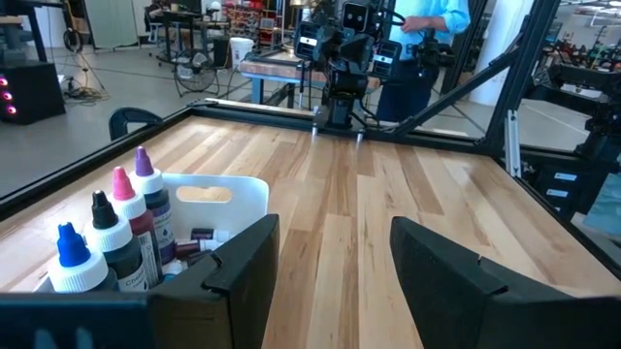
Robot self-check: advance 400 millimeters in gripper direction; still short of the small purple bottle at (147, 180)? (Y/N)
N
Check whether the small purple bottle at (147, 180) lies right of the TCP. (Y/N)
N
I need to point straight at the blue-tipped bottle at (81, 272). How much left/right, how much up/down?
Move 144 millimeters left and 57 millimeters down to align with the blue-tipped bottle at (81, 272).
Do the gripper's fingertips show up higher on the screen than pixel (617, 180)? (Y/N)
N.
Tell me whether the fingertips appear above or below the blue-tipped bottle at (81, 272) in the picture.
In the picture, the fingertips are above the blue-tipped bottle at (81, 272).
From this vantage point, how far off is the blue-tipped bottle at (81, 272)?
It's about 179 millimeters away.
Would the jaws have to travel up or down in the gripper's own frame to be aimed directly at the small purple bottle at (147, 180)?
To aim directly at the small purple bottle at (147, 180), the end effector must shift, in its own frame, down.
